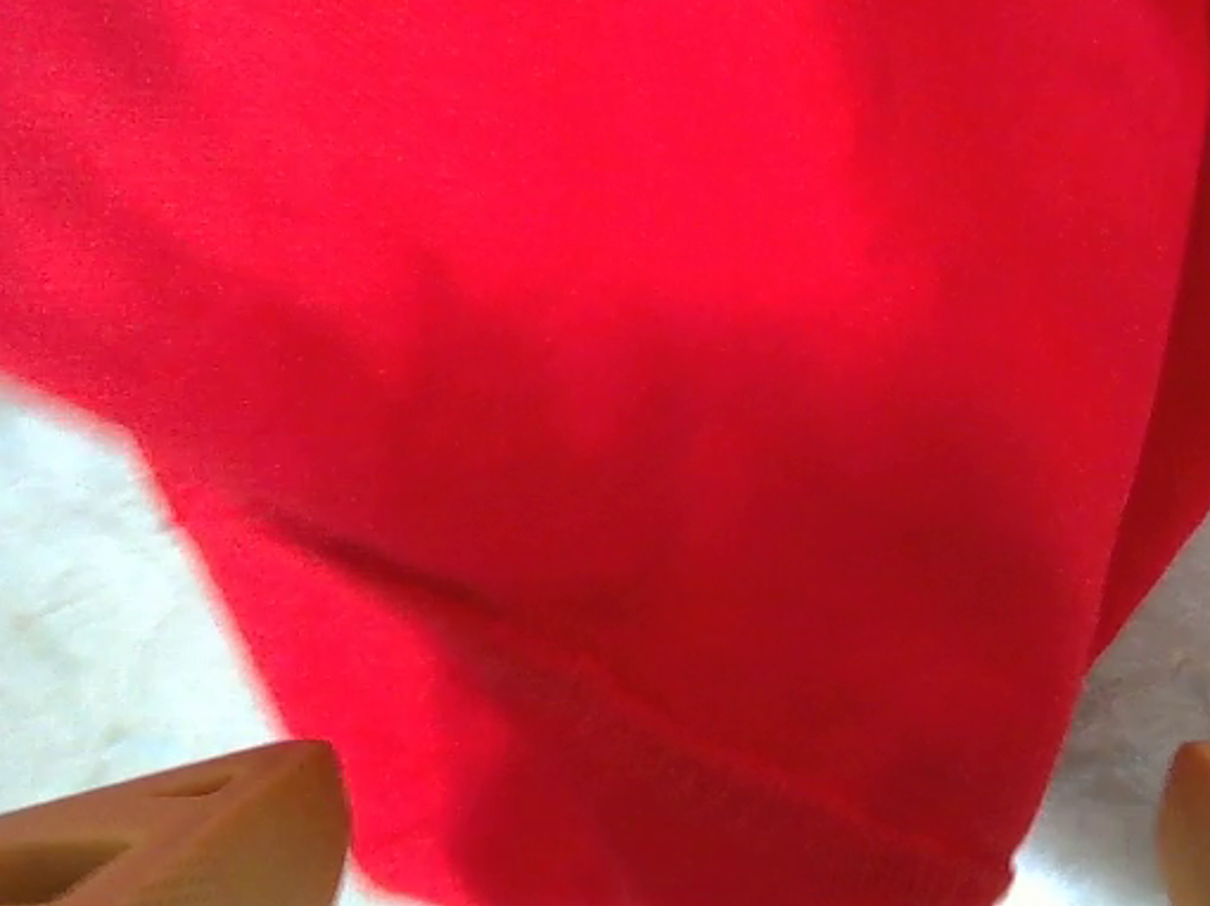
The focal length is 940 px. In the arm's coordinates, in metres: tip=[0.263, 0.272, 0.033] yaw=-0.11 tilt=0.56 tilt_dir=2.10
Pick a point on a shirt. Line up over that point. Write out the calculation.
Shirt: pixel (774, 786)
Going straight down, the gripper lands at: (800, 737)
Error right in the picture ≈ -0.002 m
Error up in the picture ≈ -0.006 m
Picture right, in the arm's axes = (cos(yaw), sin(yaw)) = (cos(-0.11), sin(-0.11)) = (0.994, -0.110)
Picture up, in the arm's axes = (-sin(yaw), cos(yaw)) = (0.110, 0.994)
Move = error right × picture right + error up × picture up = -0.002 × (0.994, -0.110) + (-0.006) × (0.110, 0.994) = (-0.003, -0.006) m
Target = tip + move = (0.263, 0.272) + (-0.003, -0.006) = (0.260, 0.266) m
Length of the move = √((-0.003)² + (-0.006)²) = 0.007 m
Lined up before the move (within 0.02 m)? 0.007 < 0.02, so yes
